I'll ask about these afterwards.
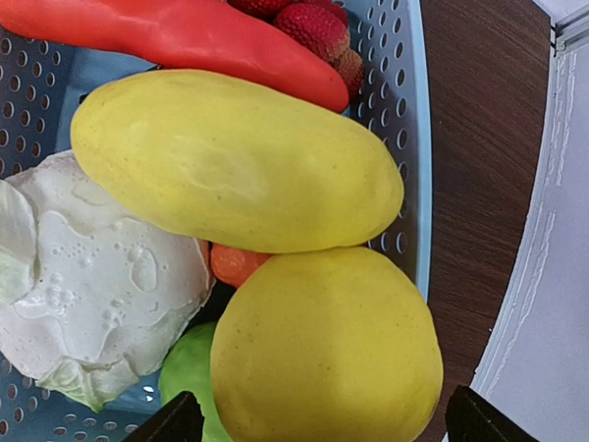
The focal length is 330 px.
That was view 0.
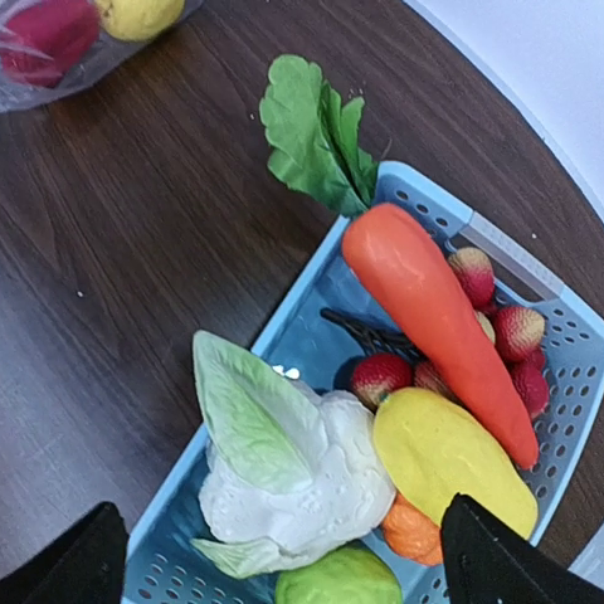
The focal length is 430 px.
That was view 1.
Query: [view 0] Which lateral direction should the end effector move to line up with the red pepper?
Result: left
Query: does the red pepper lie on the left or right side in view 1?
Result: left
